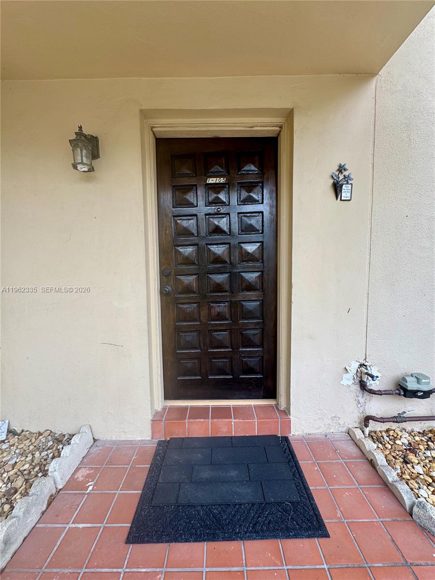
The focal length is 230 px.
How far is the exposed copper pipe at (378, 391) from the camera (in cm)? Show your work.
Opposite edges: (359, 386), (401, 395)
Actual size ≈ 29.2 cm
Size in pixels = √((401 − 359)² + (395 − 386)²) = 43 px
Distance = focal length × actual size / size in pixels = 230 × 29.2 / 43 = 156.2 cm
